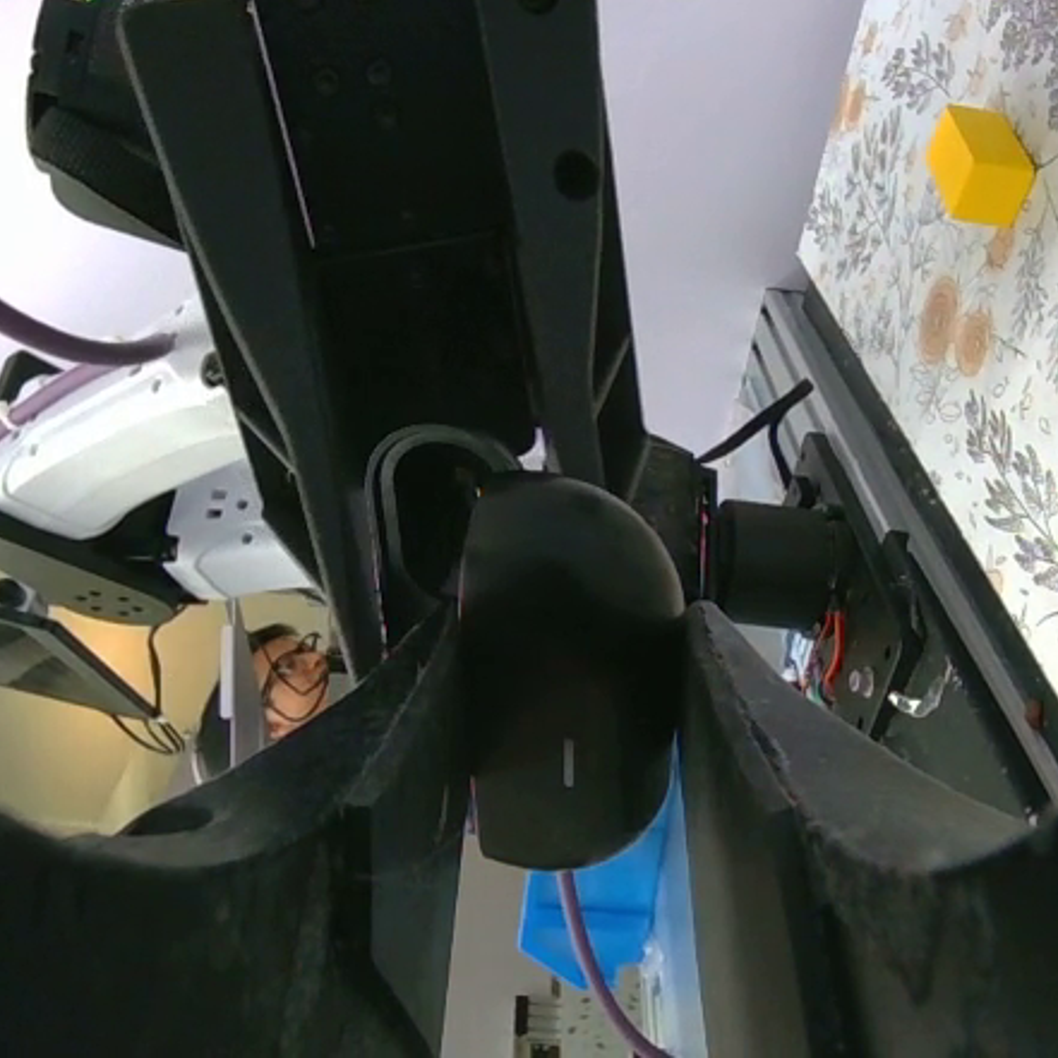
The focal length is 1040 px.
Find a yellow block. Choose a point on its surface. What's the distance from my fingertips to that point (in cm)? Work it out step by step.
Where the fingertips would meet: at (575, 622), depth ~ 14.9 cm
Yellow block: at (977, 159), depth ~ 38.7 cm
Forward = object depth - fingertip depth = 38.7 - 14.9 = 23.8 cm
Right of the fingertips ~ 14.9 cm
Down from the fingertips ~ -14.4 cm
Distance = sqrt(forward**2 + right**2 + down**2) = sqrt(23.8**2 + 14.9**2 + (-14.4)**2) = 31.6 cm
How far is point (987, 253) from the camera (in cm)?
42.0
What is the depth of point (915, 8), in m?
0.541
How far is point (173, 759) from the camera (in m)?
1.045
